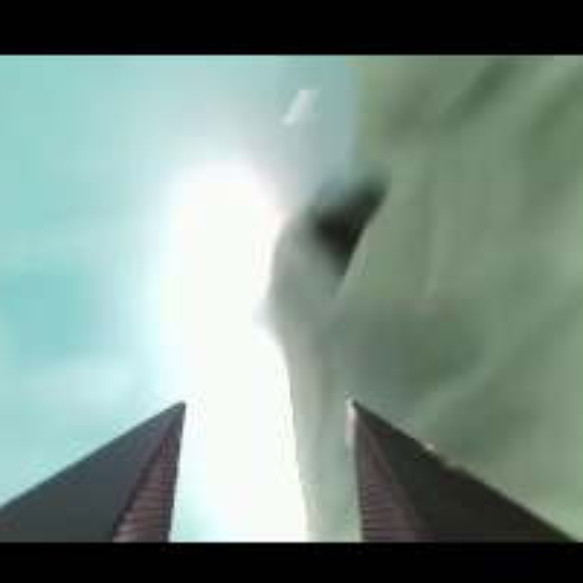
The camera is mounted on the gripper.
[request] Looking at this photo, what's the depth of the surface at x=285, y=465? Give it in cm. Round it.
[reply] The camera is separated from the surface at x=285, y=465 by 32 centimeters.
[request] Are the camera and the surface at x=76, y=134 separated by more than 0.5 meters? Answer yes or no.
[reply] no
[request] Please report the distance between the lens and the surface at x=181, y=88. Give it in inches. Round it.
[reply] The surface at x=181, y=88 appears at a camera distance of 12 inches.
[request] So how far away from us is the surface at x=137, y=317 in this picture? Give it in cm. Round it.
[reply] Along the camera's viewing axis, the surface at x=137, y=317 is 32 centimeters out.
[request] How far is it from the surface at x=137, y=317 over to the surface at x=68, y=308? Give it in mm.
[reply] The segment joining the surface at x=137, y=317 and the surface at x=68, y=308 has a length of 34 millimeters.
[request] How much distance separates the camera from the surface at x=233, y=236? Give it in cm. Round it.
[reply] Seen from the camera, the surface at x=233, y=236 lies at a depth of 31 centimeters.
